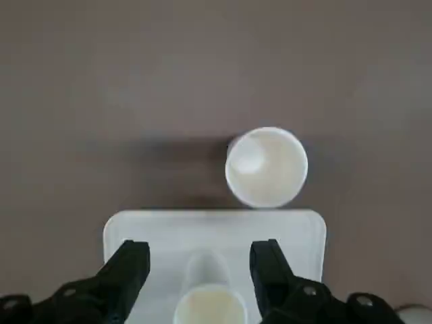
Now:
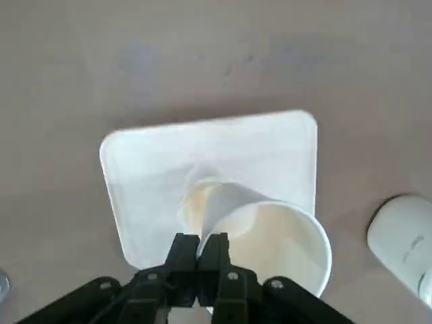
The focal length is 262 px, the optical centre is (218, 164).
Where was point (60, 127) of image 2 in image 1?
[70, 200]
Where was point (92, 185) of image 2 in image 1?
[89, 260]
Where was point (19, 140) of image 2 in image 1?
[28, 208]
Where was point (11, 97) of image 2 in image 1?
[30, 167]
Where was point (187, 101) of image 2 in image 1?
[198, 189]
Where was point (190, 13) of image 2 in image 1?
[213, 109]
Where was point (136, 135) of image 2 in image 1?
[143, 216]
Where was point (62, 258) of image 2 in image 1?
out of view
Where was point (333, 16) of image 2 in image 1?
[349, 124]
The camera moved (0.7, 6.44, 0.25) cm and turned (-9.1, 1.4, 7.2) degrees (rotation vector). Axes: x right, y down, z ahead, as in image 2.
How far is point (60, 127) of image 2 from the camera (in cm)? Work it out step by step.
Match in image 1: (70, 200)
Lens distortion: small
Without the rotation = (70, 200) rotated by (9.1, -1.4, -7.2) degrees = (67, 177)
Parallax in y = 177 - 127 = 50 px
Pixels from centre = 177 - 164 = 13 px
Depth = (focal length * move down - pixels from centre * move ahead) / parallax = (262 * 6.44 - 13 * 0.25) / 50 = (1687.28 - 3.25) / 50 = 1684.03 / 50 = 33.7 cm
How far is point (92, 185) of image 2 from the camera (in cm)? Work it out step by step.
Match in image 1: (89, 260)
Lens distortion: small
Without the rotation = (89, 260) rotated by (9.1, -1.4, -7.2) degrees = (98, 231)
Parallax in y = 231 - 185 = 46 px
Pixels from centre = 231 - 164 = 67 px
Depth = (focal length * move down - pixels from centre * move ahead) / parallax = (262 * 6.44 - 67 * 0.25) / 46 = (1687.28 - 16.75) / 46 = 1670.53 / 46 = 36.3 cm
